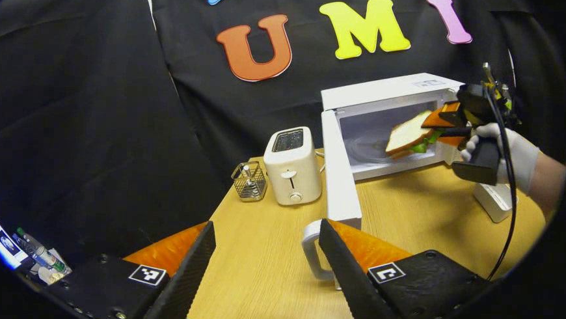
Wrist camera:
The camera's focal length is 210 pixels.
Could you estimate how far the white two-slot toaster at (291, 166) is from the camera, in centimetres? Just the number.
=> 46.9
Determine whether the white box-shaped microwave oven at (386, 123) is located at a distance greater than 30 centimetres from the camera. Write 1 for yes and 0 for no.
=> 1
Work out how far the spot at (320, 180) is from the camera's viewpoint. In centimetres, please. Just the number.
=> 52.7
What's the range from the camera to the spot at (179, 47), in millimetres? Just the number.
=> 674
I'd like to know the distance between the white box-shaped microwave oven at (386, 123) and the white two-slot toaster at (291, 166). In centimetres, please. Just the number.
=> 36.5
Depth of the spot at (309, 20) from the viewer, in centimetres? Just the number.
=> 64.7
